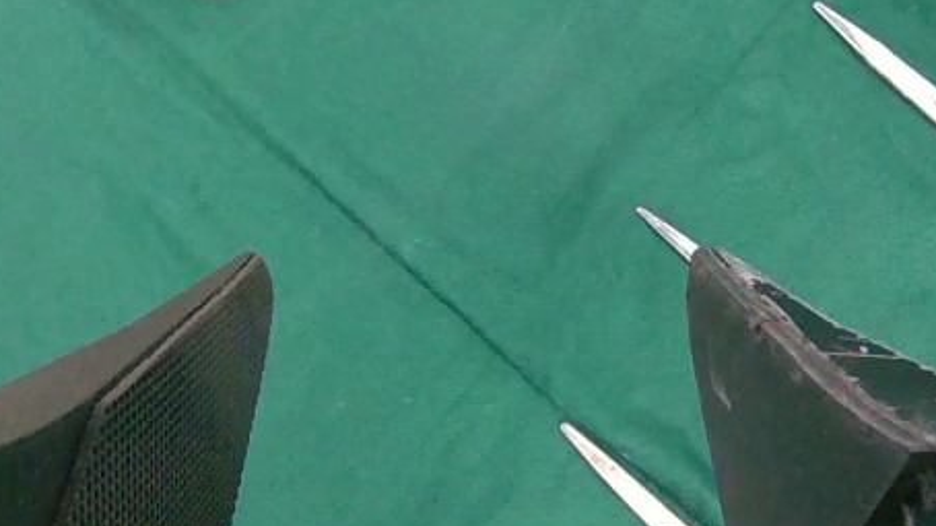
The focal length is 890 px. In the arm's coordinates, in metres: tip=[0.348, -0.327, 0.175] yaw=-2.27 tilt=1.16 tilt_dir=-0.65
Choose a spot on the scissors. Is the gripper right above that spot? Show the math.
Scissors: pixel (934, 104)
Where the gripper would land: (530, 343)
Offset right in the picture ≈ 0.138 m
Offset up in the picture ≈ 0.078 m
Picture right, in the arm's axes = (cos(yaw), sin(yaw)) = (cos(-2.27), sin(-2.27)) = (-0.644, -0.765)
Picture up, in the arm's axes = (-sin(yaw), cos(yaw)) = (0.765, -0.644)
Move = offset right × picture right + offset up × picture up = 0.138 × (-0.644, -0.765) + 0.078 × (0.765, -0.644) = (-0.029, -0.156) m
New position = tip + move = (0.348, -0.327) + (-0.029, -0.156) = (0.319, -0.483) m
Length of the move = √((-0.029)² + (-0.156)²) = 0.159 m
Lined up (within 0.02 m)? 0.159 ≥ 0.02, so no
